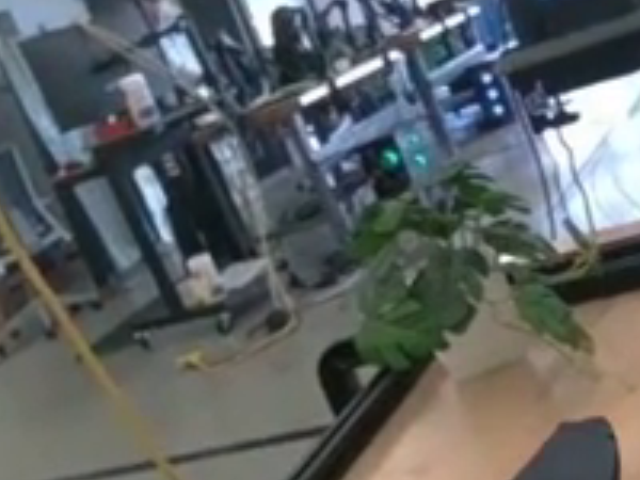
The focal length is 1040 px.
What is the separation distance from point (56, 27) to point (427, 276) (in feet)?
16.509

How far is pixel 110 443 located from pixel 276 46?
2.101 m

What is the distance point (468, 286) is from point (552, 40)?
0.657m

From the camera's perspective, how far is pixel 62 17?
5.478 metres

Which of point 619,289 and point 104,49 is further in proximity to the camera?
point 104,49

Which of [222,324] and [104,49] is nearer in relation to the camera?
[222,324]

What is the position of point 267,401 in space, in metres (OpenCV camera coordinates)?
(-0.153, 0.520, 3.415)

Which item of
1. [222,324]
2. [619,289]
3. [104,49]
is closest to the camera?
[619,289]

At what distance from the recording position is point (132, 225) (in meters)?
4.731

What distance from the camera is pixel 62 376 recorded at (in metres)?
4.645

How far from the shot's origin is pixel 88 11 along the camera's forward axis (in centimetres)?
536.5

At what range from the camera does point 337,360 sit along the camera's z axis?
777mm

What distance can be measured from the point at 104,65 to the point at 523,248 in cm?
451.2

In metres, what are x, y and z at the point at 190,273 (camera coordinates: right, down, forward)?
(-0.526, 0.146, 4.627)

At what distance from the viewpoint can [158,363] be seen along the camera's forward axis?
440.5cm

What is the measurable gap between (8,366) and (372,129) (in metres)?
2.058

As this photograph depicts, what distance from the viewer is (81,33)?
511.1 cm

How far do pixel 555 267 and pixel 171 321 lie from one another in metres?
4.050

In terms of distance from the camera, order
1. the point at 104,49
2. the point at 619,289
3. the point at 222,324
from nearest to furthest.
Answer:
the point at 619,289
the point at 222,324
the point at 104,49

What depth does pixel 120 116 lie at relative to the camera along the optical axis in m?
4.803

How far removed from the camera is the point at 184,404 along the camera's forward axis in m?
3.727

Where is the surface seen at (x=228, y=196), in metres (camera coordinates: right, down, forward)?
(-0.366, -0.185, 4.632)
